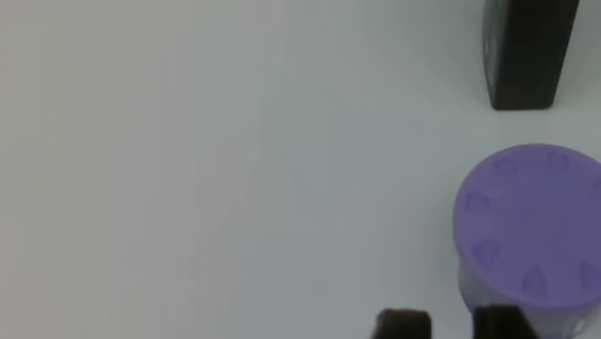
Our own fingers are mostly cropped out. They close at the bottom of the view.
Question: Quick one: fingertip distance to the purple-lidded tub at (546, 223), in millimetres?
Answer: 249 millimetres from the fingertips.

